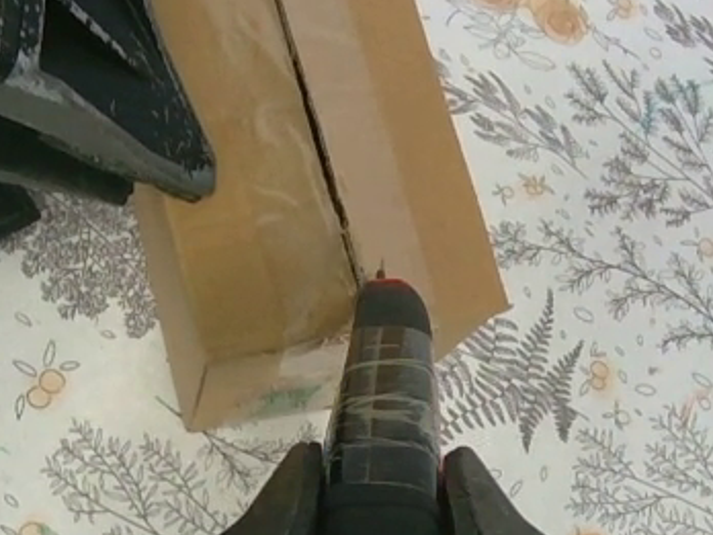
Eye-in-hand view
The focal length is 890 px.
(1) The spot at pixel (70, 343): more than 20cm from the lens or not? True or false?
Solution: true
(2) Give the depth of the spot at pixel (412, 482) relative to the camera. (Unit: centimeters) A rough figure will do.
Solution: around 13cm
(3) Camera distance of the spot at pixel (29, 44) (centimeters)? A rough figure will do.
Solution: around 19cm
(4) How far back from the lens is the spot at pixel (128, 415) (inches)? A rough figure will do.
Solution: around 14in
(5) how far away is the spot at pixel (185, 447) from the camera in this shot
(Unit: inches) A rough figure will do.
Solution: around 14in
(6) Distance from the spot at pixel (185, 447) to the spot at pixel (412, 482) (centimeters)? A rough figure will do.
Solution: around 24cm
